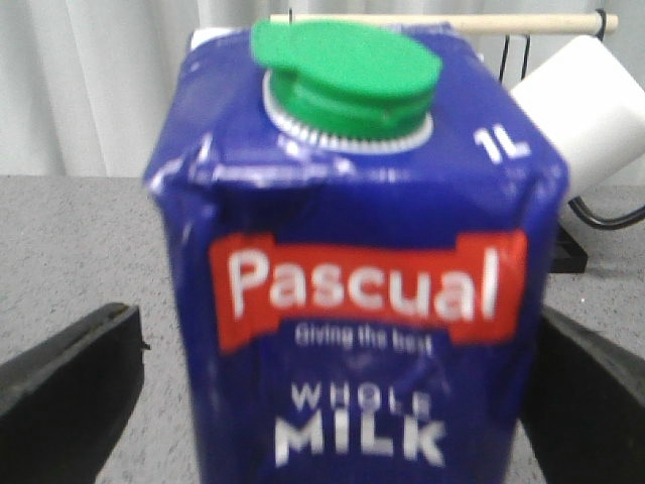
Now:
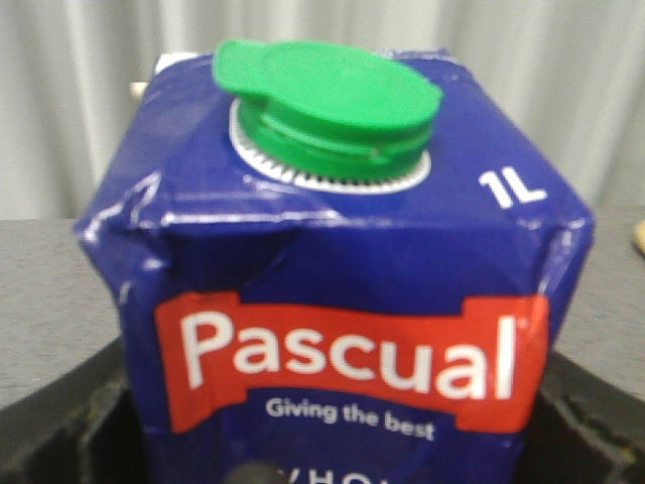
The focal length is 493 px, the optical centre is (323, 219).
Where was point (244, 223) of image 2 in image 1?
moved
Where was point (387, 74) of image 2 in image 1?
moved
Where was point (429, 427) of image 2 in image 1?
moved
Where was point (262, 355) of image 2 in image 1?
moved
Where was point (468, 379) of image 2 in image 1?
moved
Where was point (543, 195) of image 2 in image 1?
moved
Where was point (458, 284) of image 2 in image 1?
moved
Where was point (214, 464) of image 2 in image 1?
moved
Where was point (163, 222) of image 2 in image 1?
moved
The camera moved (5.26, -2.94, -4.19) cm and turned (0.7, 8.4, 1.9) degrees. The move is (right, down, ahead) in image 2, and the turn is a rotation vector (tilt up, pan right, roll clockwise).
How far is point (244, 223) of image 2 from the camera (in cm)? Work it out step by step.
Match in image 1: it moved, so can't triangulate
Estimated depth ≈ 5.7 cm
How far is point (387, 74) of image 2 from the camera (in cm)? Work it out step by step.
Match in image 1: it moved, so can't triangulate
Estimated depth ≈ 6.9 cm
